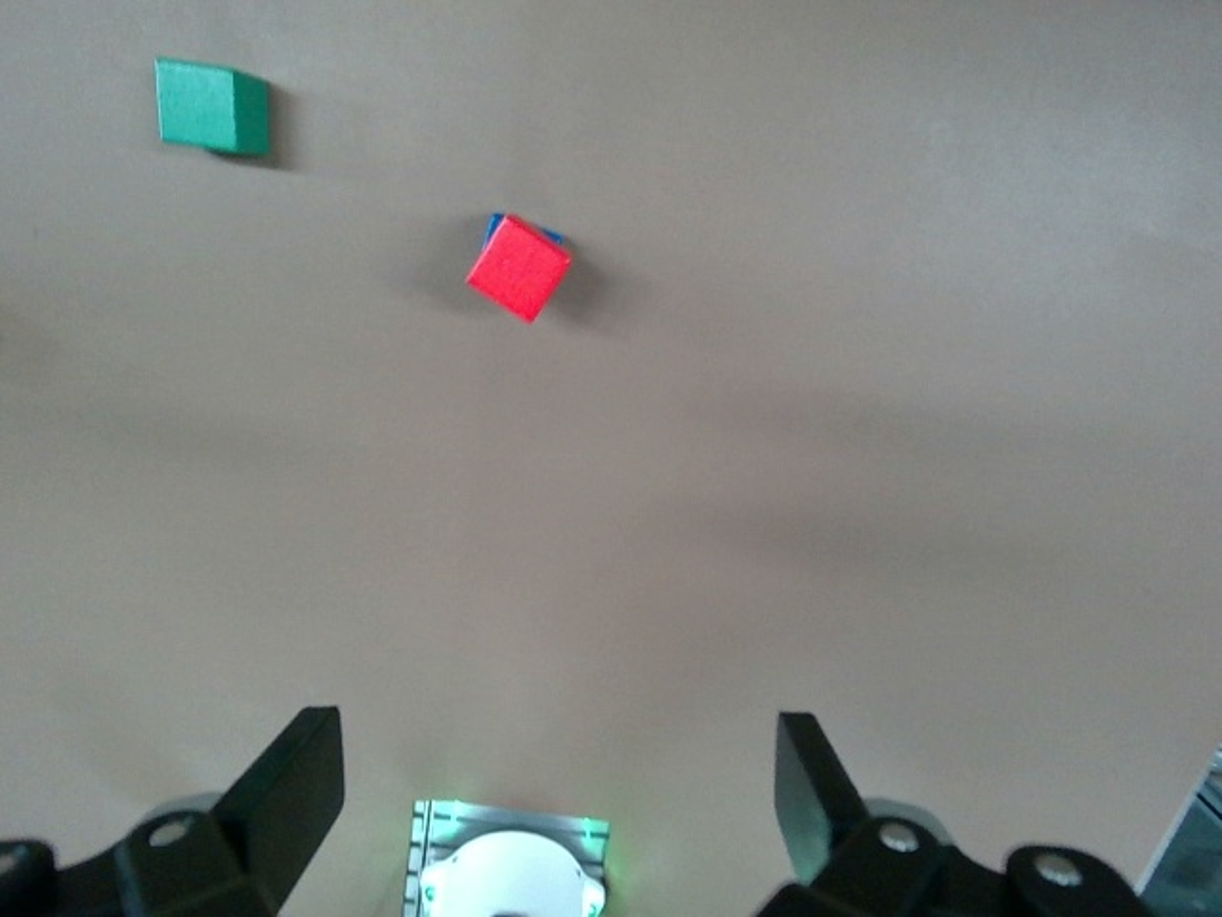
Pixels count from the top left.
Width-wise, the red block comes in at 4.9 cm.
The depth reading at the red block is 47.2 cm.
